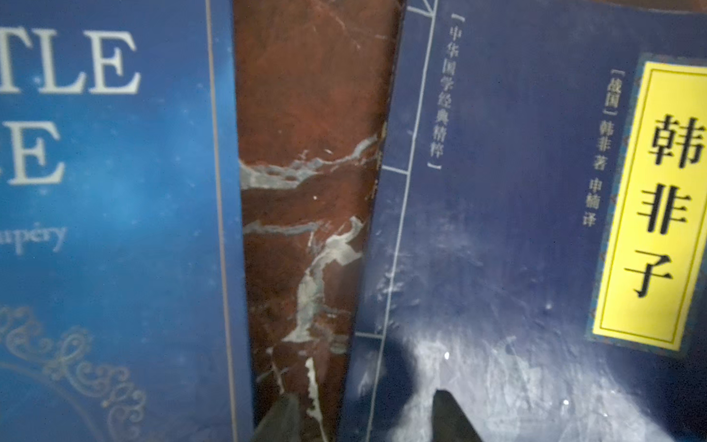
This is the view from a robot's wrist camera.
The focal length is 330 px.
what depth is the spot at [286, 154] at
Use meters. Just the number.
Answer: 0.105
Camera-to-spot at [300, 258] range? Use meters. Just the number.
Answer: 0.106
The spot at [241, 47] is how far from the camera? Use meters. Just the number.
Answer: 0.102
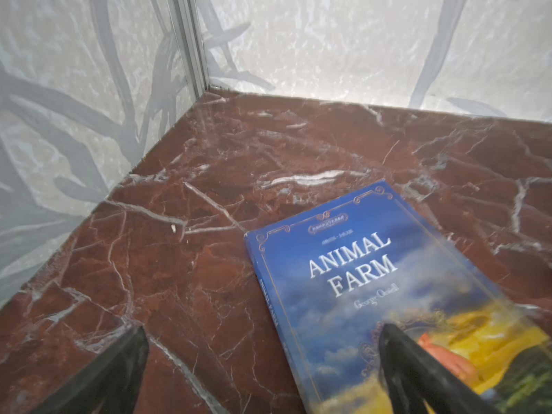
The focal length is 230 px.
what depth is the spot at [469, 185] at
Use meters. Just the number.
Answer: 0.271
Camera-to-spot at [313, 311] range? Use meters. Just the number.
Answer: 0.168
The spot at [478, 192] is how far from the camera? Use meters. Just the number.
Answer: 0.264
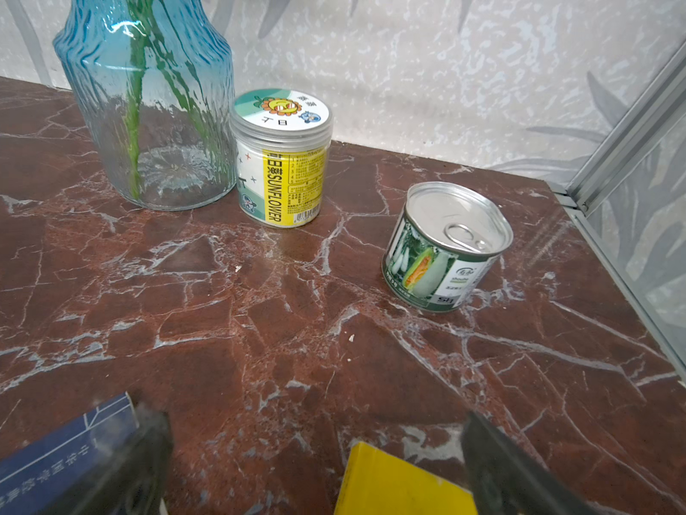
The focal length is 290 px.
what depth is the spot at [440, 364] at
Use meters. Just the number.
Answer: 0.207
Camera-to-spot at [165, 31] range? Use meters. Just the number.
Answer: 0.193
The spot at [491, 187] is how far from the camera? Use meters. Just the number.
Answer: 0.383
